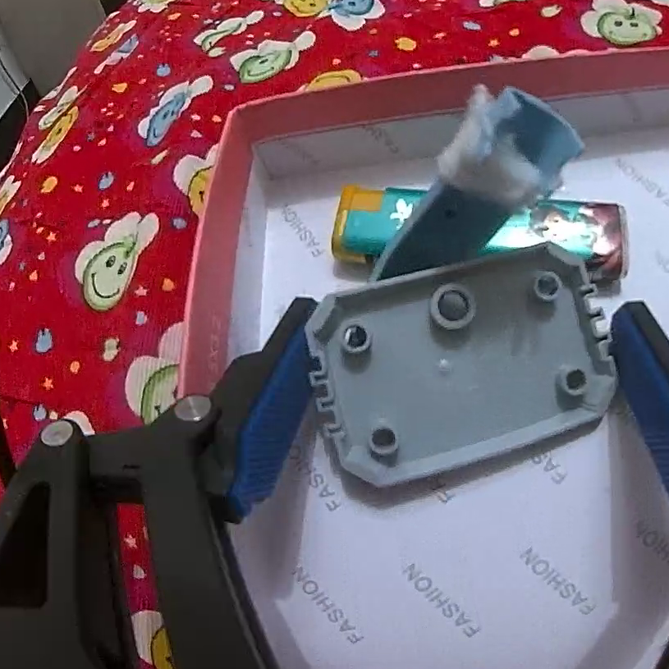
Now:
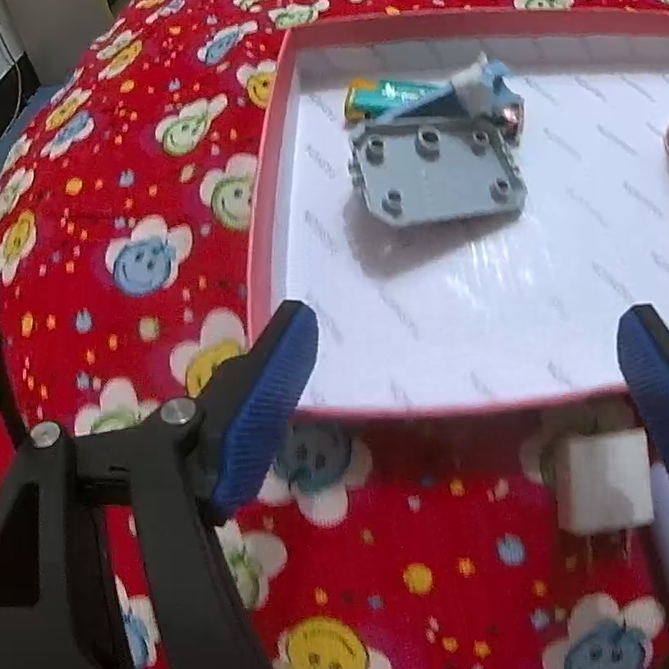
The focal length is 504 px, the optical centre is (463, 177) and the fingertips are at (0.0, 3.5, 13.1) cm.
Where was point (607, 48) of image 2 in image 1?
out of view
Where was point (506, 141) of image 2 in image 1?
[596, 289]
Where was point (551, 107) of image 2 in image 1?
[661, 210]
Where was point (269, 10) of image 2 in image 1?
[235, 52]
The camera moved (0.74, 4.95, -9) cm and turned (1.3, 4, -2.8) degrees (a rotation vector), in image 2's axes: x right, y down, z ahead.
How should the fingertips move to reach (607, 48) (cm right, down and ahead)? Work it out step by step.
Same point in image 1: out of view, so can't triangulate
Estimated depth: about 25.5 cm
Right of the camera: about 7.6 cm
Down from the camera: about -6.9 cm
From the fingertips = (right, down, depth) - fingertips = (7.6, -6.9, 25.5) - (0.0, 3.5, 13.1) = (7.6, -10.4, 12.4) cm
Would closing now pinch that exact spot? no
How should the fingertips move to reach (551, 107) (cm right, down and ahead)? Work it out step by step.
Same point in image 1: (661, 210)
Lens distortion: small
Corrected for the turn = (661, 210) rotated by (-1.3, -4, 2.8) degrees = (620, 229)
Parallax in y = 229 - 107 = 122 px
Pixels from centre = 229 - 177 = 52 px
Depth = (focal length * move down - pixels from centre * move ahead) / parallax = (504 * 4.95 - 52 * (-9)) / 122 = (2494.8 - (-468)) / 122 = 2962.8 / 122 = 24.3 cm
Right of the camera = (x - centre x) * depth / focal length = (551 - 463) * 24.3 / 504 = 4.2 cm
Down from the camera = (y - centre y) * depth / focal length = (107 - 177) * 24.3 / 504 = -3.4 cm
From the fingertips = (right, down, depth) - fingertips = (4.2, -3.4, 24.3) - (0.0, 3.5, 13.1) = (4.2, -6.9, 11.2) cm
Would closing now pinch that exact spot? no
